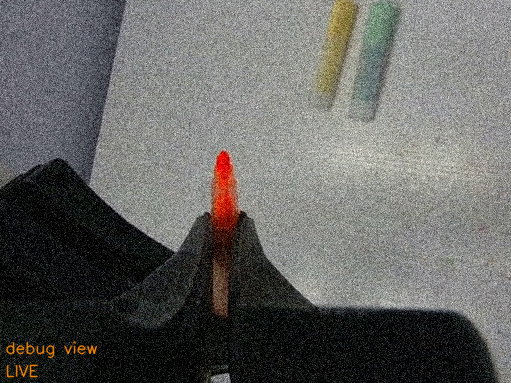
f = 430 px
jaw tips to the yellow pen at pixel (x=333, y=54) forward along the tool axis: 30.3 centimetres
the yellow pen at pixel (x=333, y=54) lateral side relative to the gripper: Right
